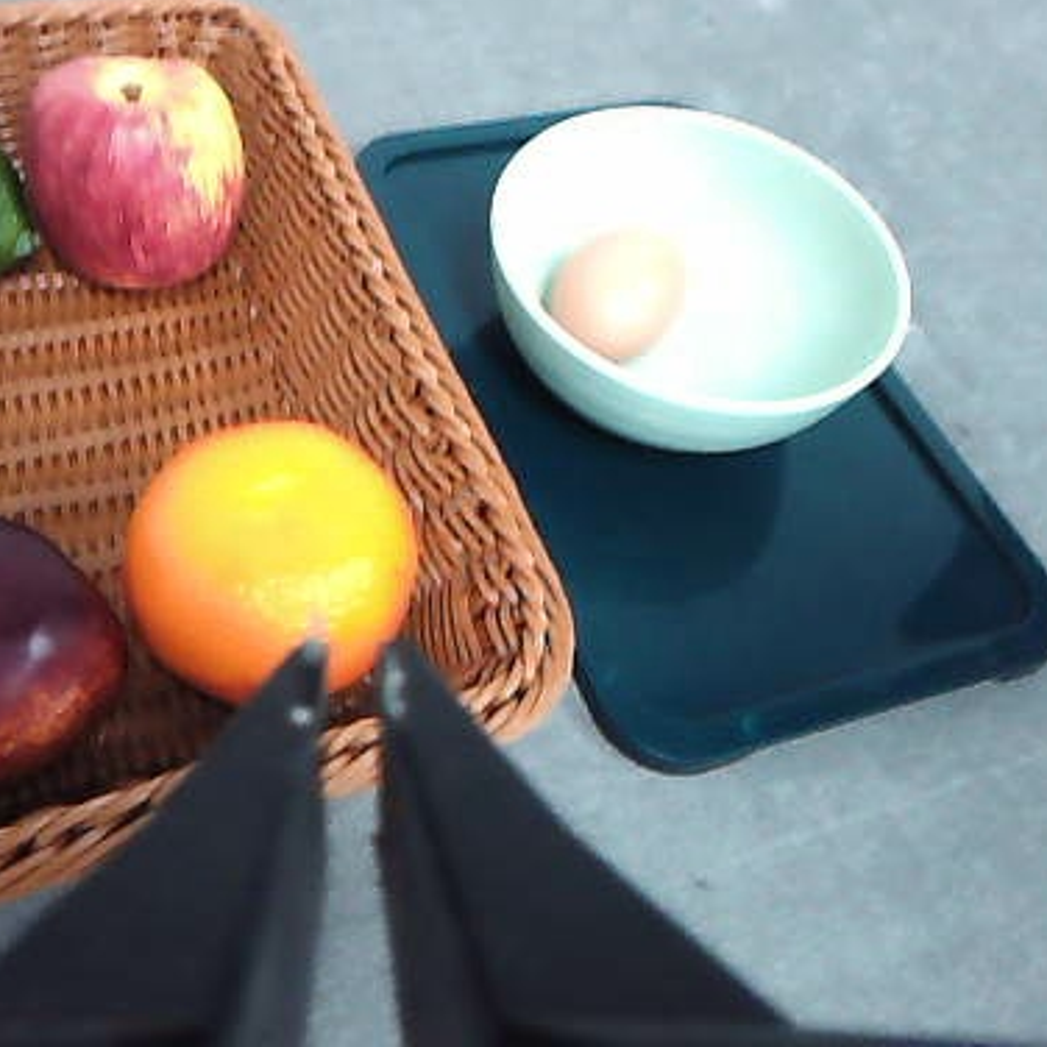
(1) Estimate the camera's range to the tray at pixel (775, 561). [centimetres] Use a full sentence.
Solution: From the lens, the tray at pixel (775, 561) is about 41.0 centimetres away.
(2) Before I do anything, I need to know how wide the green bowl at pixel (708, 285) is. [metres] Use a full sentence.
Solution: From the image, the width of the green bowl at pixel (708, 285) is estimated at 0.138 metres.
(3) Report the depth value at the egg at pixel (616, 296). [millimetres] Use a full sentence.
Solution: From the viewpoint of this photo, the egg at pixel (616, 296) is 446 millimetres away.
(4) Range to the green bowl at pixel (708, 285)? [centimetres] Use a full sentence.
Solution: Looking through the camera, the green bowl at pixel (708, 285) is about 46.7 centimetres away.
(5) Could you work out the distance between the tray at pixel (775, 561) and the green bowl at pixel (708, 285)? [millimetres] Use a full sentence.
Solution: In the real scene, the tray at pixel (775, 561) and the green bowl at pixel (708, 285) are separated by 109 millimetres, point to point.
